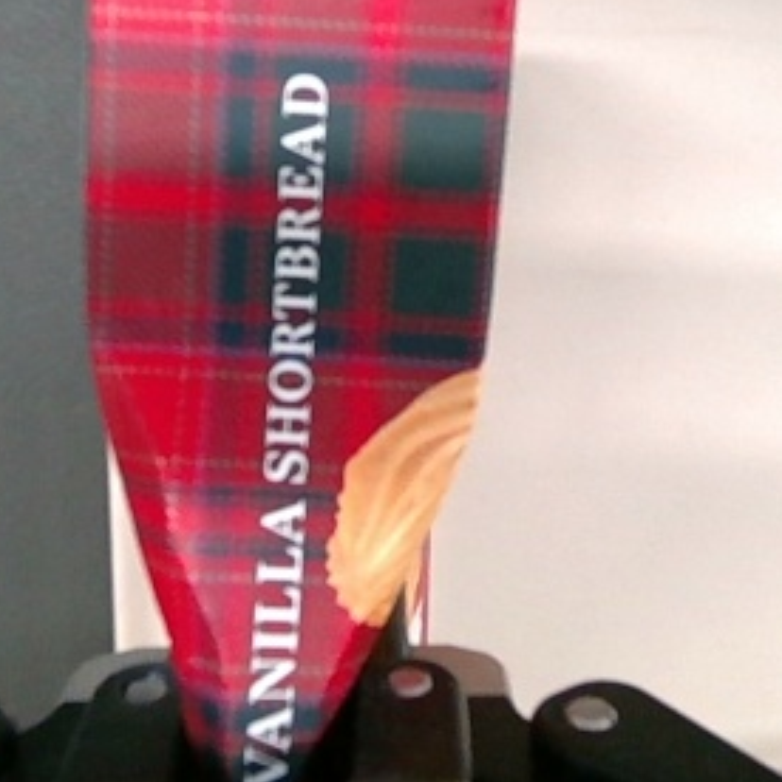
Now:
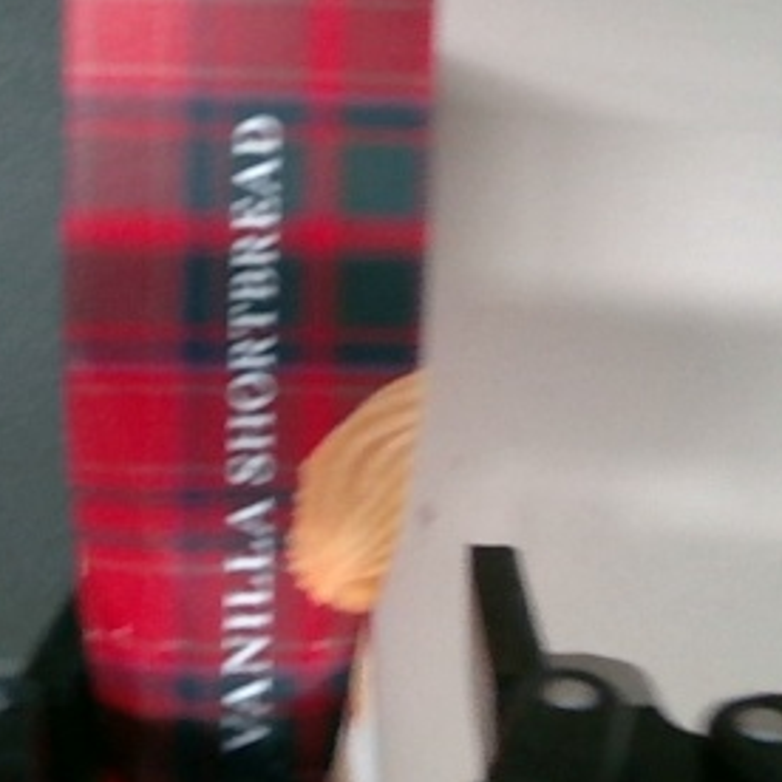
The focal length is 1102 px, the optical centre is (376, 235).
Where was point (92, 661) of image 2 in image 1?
on the gripper
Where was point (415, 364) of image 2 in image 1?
moved
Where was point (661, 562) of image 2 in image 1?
[544, 361]
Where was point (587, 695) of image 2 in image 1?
on the gripper
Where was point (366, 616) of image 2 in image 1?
moved
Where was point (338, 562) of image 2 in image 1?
moved
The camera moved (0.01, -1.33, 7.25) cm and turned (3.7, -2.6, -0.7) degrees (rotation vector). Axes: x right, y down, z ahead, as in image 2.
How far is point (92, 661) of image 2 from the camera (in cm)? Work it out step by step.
Match in image 1: it moves with the camera, so can't triangulate
Depth ≈ 12.0 cm
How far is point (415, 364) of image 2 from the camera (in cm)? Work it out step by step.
Match in image 1: it moved, so can't triangulate
Depth ≈ 11.6 cm
